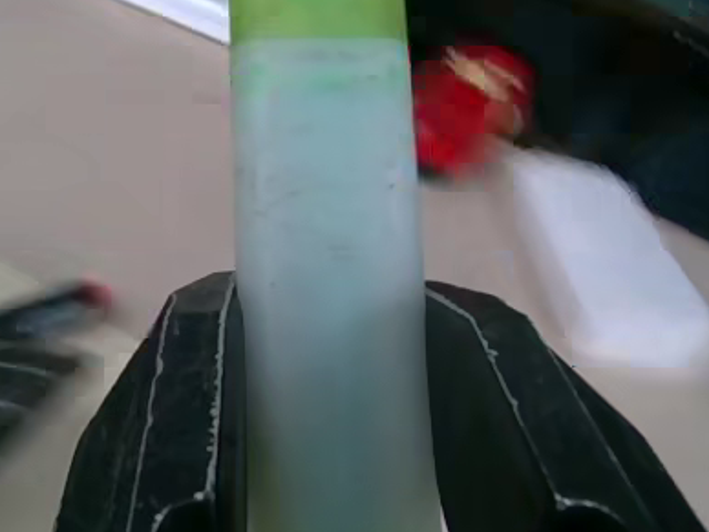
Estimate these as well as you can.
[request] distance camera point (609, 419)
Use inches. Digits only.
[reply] 2.7
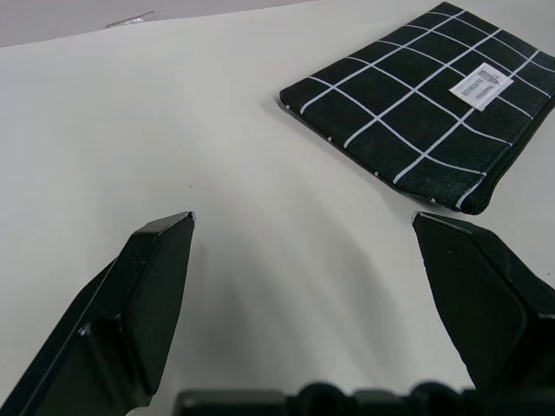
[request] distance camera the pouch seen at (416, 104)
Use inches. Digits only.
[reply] 8.5
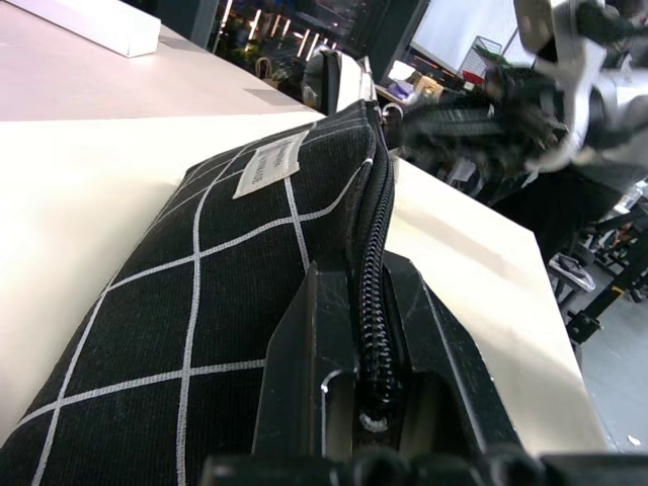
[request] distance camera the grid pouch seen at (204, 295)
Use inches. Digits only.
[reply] 4.7
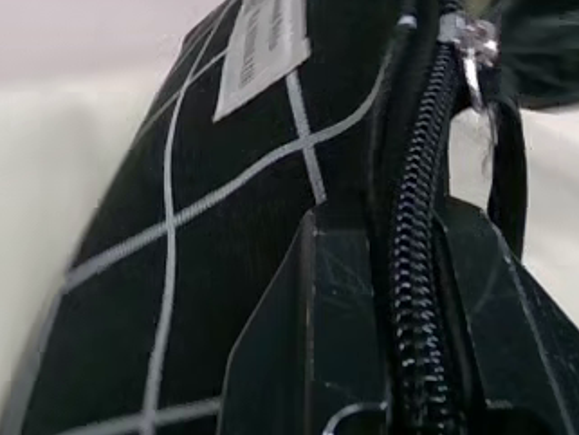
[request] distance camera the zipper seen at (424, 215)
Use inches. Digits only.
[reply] 3.0
